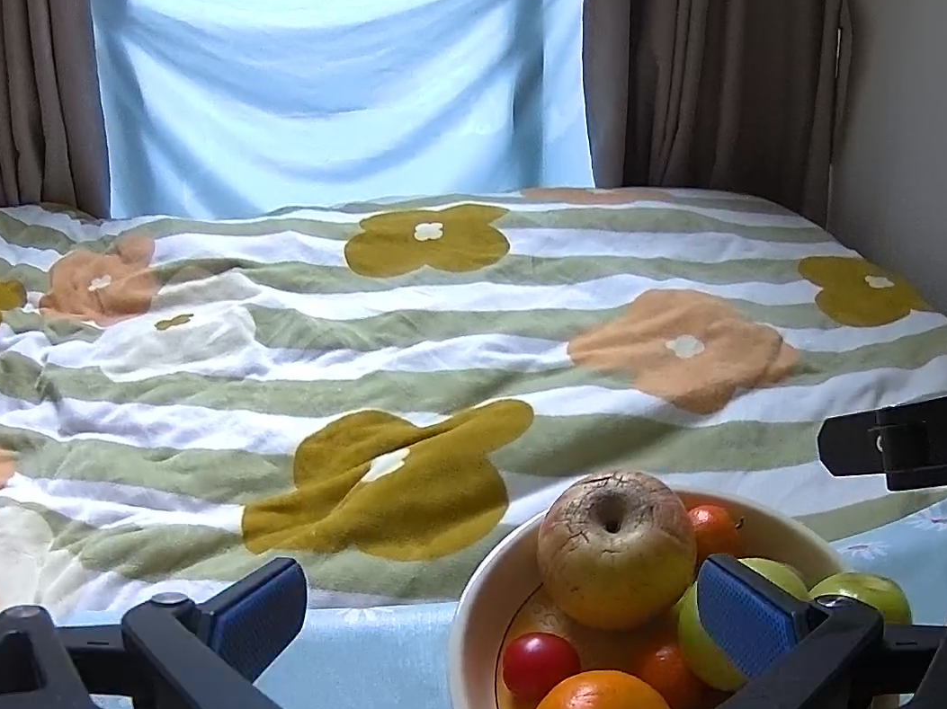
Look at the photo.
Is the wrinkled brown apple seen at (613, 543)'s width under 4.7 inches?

yes

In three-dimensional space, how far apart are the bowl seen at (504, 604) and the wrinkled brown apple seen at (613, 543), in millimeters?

65 millimeters

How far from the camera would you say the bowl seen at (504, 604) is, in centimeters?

30.2 centimeters

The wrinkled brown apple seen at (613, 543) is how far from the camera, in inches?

10.7 inches

